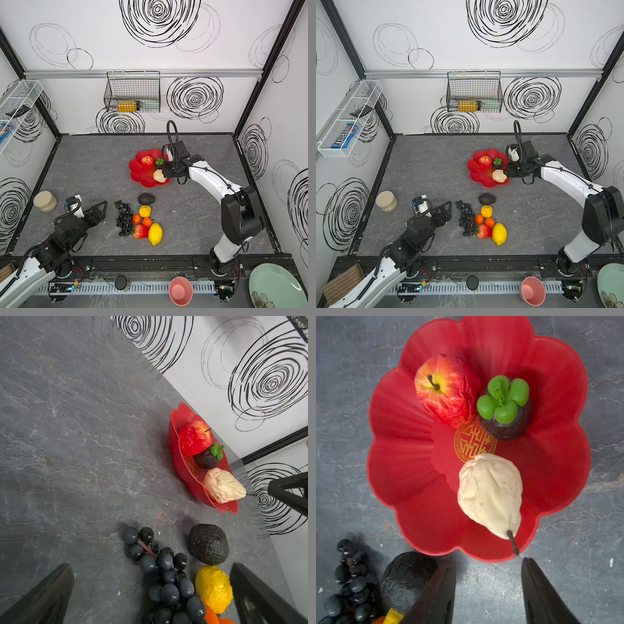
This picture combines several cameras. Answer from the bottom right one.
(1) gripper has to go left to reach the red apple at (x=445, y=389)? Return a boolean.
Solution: true
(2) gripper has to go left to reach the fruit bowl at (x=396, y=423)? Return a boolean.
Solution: true
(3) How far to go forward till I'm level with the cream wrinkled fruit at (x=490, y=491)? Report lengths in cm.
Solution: Close to 6.1 cm.
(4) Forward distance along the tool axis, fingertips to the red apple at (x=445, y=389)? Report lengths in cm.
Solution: 12.5 cm forward.
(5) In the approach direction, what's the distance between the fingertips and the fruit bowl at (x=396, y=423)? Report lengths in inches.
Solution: That'd be 6.6 in.
